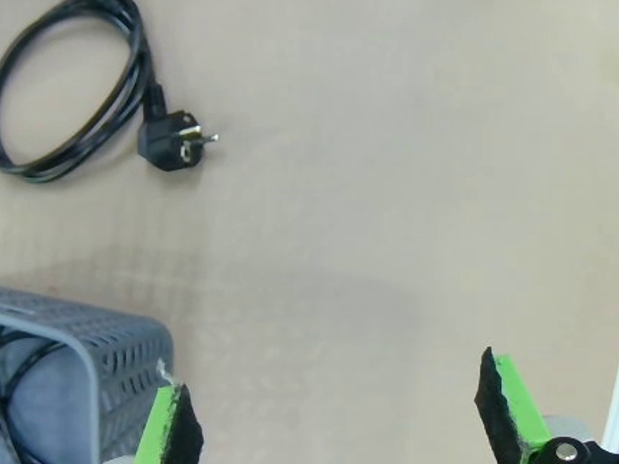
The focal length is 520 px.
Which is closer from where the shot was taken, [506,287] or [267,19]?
[506,287]

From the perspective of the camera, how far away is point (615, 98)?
31.7 cm

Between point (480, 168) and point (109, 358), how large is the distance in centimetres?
25.0

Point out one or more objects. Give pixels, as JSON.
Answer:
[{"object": "plug cable", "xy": [59, 88]}]

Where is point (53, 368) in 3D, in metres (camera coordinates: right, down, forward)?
(-0.192, 0.099, 0.347)

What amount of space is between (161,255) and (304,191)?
0.107 m

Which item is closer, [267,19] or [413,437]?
[413,437]

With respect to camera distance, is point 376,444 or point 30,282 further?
point 30,282

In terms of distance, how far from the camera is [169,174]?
0.347 m

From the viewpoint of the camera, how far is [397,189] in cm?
33.0

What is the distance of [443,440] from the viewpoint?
32.1 centimetres

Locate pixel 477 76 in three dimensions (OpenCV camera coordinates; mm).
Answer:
(112, -106, 327)

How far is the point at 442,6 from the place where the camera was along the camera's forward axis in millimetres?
332

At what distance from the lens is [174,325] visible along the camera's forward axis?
1.125 feet

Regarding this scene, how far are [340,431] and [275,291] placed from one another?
10.3 cm

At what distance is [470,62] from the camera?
1.077ft

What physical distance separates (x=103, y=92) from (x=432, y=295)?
0.897ft

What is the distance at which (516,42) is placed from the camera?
32.5 centimetres
